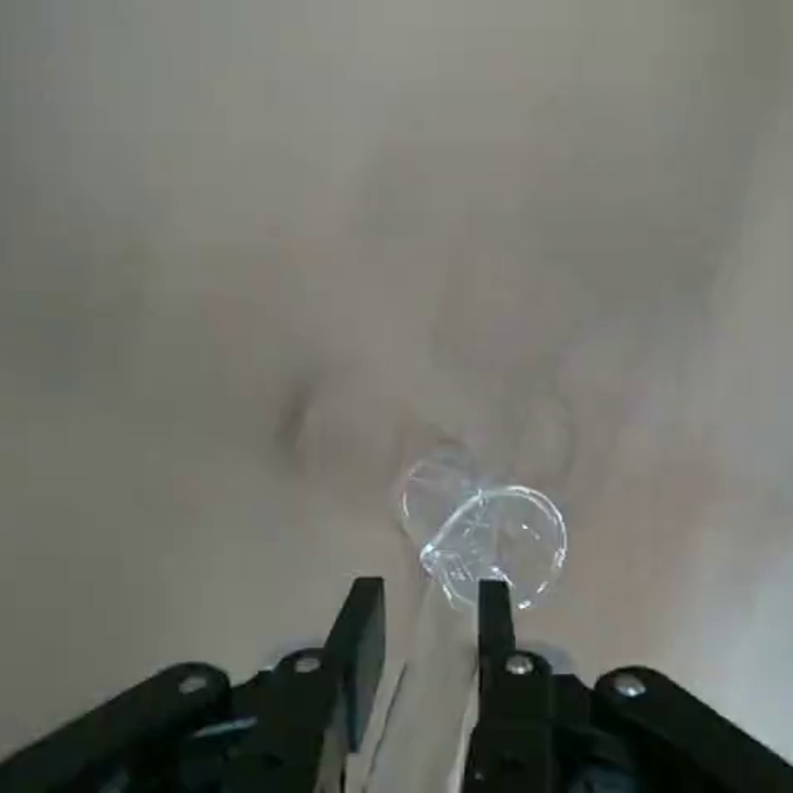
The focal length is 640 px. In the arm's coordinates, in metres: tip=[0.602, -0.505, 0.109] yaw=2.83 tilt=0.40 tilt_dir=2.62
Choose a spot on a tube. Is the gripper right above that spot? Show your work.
Tube: at (427, 694)
Where the gripper would land: (350, 486)
Error right in the image ≈ 0.032 m
Error up in the image ≈ -0.107 m
Image right, in the arm's axes = (cos(yaw), sin(yaw)) = (cos(2.83), sin(2.83)) = (-0.952, 0.307)
Image up, in the arm's axes = (-sin(yaw), cos(yaw)) = (-0.307, -0.952)
Move = error right × image right + error up × image up = 0.032 × (-0.952, 0.307) + (-0.107) × (-0.307, -0.952) = (0.002, 0.112) m
Target = tip + move = (0.602, -0.505) + (0.002, 0.112) = (0.604, -0.393) m
Length of the move = √(0.002² + 0.112²) = 0.112 m
Lined up (within 0.02 m)? 0.112 ≥ 0.02, so no
